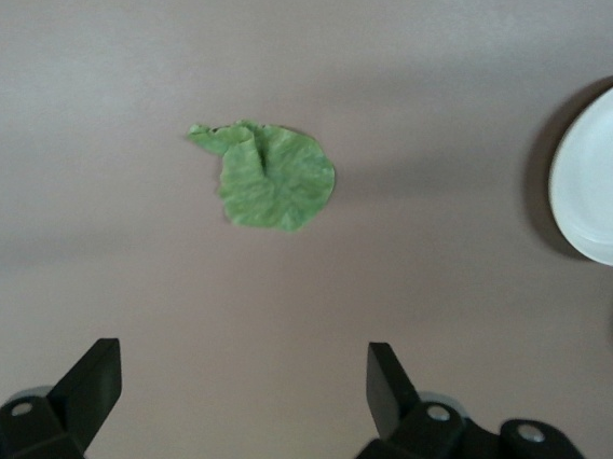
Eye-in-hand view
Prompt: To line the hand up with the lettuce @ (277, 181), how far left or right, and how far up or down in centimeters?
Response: Right by 1.7 cm, then up by 6.3 cm.

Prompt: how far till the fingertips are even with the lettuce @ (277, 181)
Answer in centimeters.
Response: 25.8 cm.

